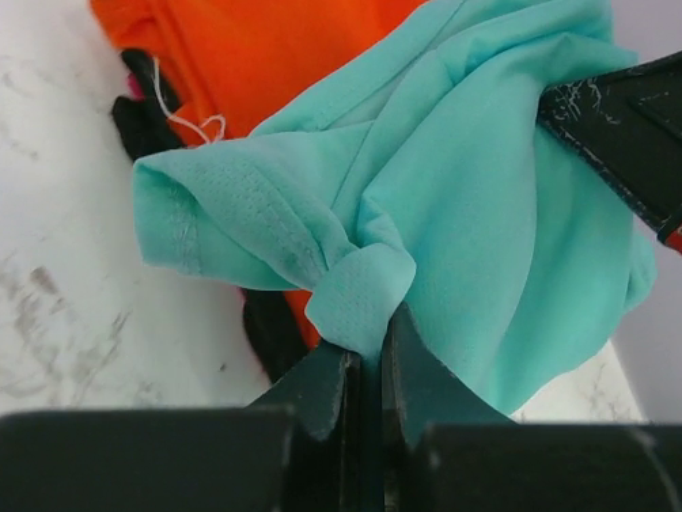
Q: Tell me which of pixel [287, 152] and pixel [613, 382] sits nearer to the lens. Tell me briefly.
A: Pixel [287, 152].
Q: how far behind pixel [367, 379], depth-wise, is pixel [549, 160]? Tell me briefly.
A: Approximately 0.08m.
Q: I need the actual distance from pixel [287, 152] to pixel [367, 379], not the on-screen one. Tell me briefly.
A: approx 0.07m
Q: What's the z-distance of pixel [587, 64] from the camera? Tell me briefly.
A: Around 0.18m.
Q: depth of pixel [367, 304]
Tell me briefly.
A: Depth: 0.12m.
Q: Quick one: depth of pixel [409, 151]? Tell me briefly.
A: 0.15m, roughly.
Q: Measure how far pixel [409, 151] and pixel [549, 160] are from each other. Tell me briefly.
A: About 0.06m.
Q: Now find how far pixel [587, 64] is from pixel [613, 382]. Tell me briefly.
A: Roughly 0.38m.
